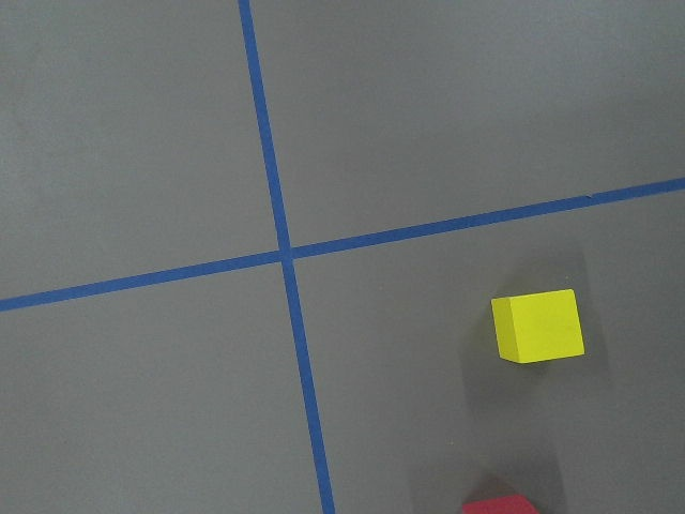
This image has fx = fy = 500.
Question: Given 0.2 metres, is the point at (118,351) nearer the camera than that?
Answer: no

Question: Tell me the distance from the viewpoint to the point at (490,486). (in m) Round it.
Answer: From where the picture was taken, the point at (490,486) is about 0.41 metres away.

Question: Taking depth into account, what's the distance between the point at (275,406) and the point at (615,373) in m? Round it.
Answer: The point at (275,406) and the point at (615,373) are 0.29 metres apart.

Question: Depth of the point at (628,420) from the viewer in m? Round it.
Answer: Seen from the camera, the point at (628,420) lies at a depth of 0.41 metres.

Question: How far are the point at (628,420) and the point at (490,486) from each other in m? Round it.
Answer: In the real scene, the point at (628,420) and the point at (490,486) are separated by 0.13 metres, point to point.

